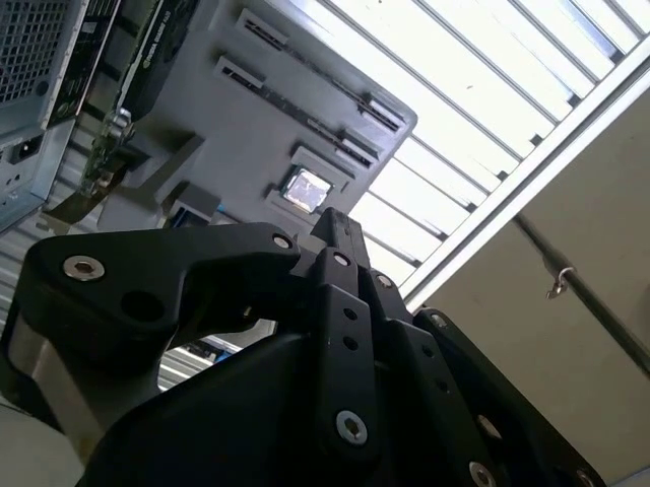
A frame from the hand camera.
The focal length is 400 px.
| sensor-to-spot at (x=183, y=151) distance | 305 mm |
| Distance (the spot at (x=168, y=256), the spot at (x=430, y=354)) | 62 mm |
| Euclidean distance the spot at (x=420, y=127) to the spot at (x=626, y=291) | 1478 mm |
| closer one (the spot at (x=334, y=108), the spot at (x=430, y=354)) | the spot at (x=430, y=354) |
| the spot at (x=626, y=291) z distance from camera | 1409 mm |
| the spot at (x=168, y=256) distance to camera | 84 mm |
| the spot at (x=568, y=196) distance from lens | 1222 mm |
